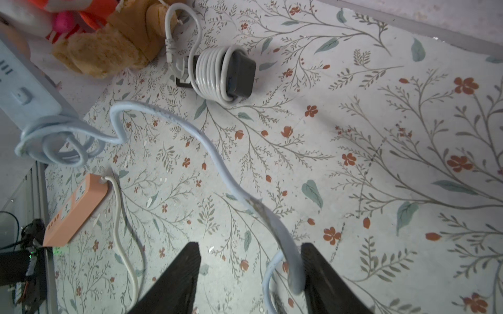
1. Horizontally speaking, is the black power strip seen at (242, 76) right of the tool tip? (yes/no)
No.
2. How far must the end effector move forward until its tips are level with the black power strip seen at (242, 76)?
Roughly 187 mm ahead of the tips.
